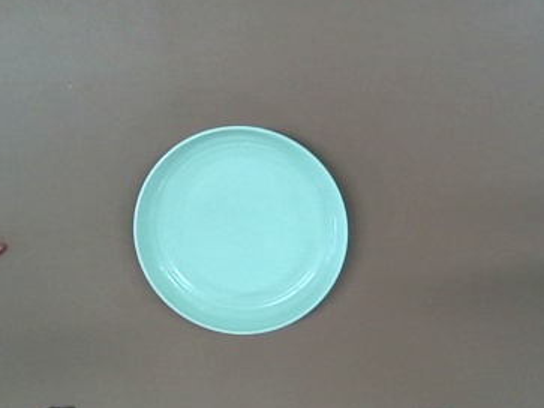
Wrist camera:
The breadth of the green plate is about 7.9 inches.
